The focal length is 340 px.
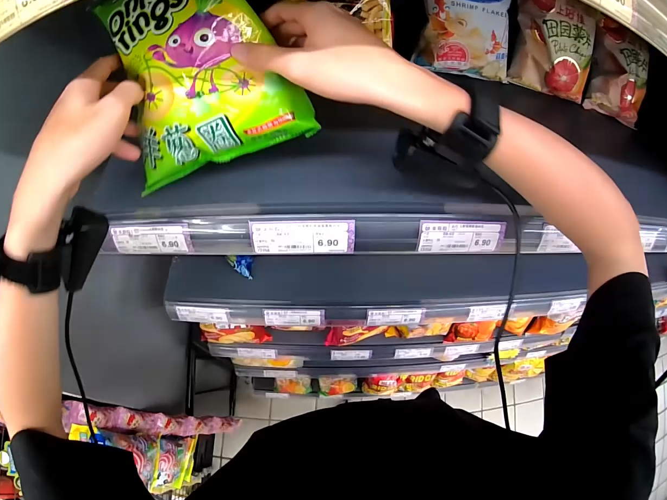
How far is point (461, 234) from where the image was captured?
12.80 inches

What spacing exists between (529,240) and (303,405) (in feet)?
4.297

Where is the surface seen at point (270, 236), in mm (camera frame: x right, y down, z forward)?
(-60, -14, 322)

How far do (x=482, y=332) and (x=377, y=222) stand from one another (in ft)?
1.913

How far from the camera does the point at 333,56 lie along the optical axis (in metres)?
0.185

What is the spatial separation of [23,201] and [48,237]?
31 mm

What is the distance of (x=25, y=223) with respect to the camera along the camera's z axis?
145 millimetres

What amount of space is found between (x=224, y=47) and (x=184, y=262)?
42.2 centimetres

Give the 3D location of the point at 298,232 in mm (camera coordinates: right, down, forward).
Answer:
(-34, -17, 322)

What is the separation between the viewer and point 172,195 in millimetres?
308

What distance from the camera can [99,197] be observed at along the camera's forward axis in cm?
31.7

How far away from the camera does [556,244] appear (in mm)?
336

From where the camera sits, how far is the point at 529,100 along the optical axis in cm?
47.6

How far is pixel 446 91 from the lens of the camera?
0.189m

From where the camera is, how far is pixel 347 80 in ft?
0.615

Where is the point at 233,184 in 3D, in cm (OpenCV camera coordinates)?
(-9.4, -6.3, 30.9)
